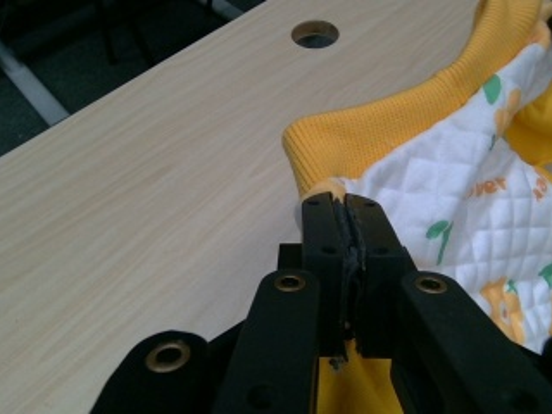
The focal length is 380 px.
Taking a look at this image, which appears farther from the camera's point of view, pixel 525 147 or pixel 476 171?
pixel 525 147

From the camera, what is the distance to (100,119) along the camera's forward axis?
0.343 meters

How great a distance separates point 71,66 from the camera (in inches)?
57.01

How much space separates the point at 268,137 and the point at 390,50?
16.3 centimetres

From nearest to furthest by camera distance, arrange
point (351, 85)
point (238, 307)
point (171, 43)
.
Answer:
point (238, 307) < point (351, 85) < point (171, 43)

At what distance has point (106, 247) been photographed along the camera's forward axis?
273 mm

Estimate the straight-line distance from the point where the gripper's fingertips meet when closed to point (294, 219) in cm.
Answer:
16.0

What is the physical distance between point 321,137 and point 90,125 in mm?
295

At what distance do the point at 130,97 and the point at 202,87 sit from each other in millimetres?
67

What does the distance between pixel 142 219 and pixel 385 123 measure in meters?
0.219

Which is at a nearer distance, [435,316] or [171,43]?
[435,316]

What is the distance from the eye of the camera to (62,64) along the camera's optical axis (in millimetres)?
1455

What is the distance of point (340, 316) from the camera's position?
0.260 ft

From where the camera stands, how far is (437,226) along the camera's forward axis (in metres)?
0.097

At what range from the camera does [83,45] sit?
1.513m

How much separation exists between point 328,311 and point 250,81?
0.312 meters

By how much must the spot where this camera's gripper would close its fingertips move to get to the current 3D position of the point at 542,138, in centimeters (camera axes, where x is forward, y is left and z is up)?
(4.5, -10.0, 3.8)

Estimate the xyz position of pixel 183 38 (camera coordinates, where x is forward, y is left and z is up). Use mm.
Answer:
(1472, 352, 648)

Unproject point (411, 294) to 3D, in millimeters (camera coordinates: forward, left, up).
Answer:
(65, -24, -16)

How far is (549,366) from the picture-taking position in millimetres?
52

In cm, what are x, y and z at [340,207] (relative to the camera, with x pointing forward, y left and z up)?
(9.8, -1.7, 0.0)

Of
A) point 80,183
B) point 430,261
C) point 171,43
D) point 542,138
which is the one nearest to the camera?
point 430,261

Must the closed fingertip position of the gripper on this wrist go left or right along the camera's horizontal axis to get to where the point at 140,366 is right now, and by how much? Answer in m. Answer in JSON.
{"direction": "left", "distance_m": 0.039}

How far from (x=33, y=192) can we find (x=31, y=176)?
0.017 m

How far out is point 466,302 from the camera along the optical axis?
62mm

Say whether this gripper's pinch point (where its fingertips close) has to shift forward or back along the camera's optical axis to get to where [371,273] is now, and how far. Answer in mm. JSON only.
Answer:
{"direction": "back", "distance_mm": 37}

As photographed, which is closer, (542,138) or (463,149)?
(463,149)
